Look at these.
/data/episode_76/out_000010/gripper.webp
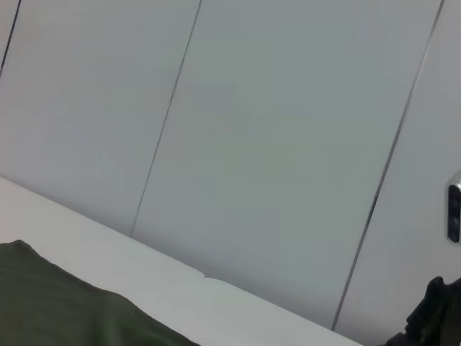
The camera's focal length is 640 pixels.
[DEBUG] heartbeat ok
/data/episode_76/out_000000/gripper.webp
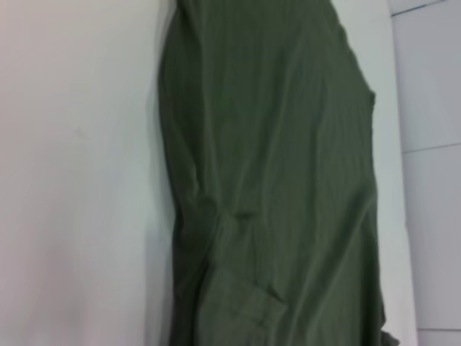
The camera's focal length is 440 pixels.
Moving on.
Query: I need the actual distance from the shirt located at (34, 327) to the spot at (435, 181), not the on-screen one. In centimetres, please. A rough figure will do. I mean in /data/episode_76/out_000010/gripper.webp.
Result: That's roughly 56 cm.
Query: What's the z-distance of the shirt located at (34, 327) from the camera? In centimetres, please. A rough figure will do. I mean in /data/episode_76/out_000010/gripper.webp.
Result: Roughly 59 cm from the viewpoint.
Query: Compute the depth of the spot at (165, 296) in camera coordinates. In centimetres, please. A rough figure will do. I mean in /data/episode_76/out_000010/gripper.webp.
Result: 82 cm, roughly.
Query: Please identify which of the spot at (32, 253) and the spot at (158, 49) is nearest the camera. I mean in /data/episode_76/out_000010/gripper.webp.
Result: Should be the spot at (32, 253).
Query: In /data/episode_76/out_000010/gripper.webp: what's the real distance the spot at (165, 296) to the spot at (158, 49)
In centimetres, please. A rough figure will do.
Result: 44 cm or so.
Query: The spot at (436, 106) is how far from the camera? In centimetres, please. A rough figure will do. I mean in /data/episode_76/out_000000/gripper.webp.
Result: Maybe 97 cm.
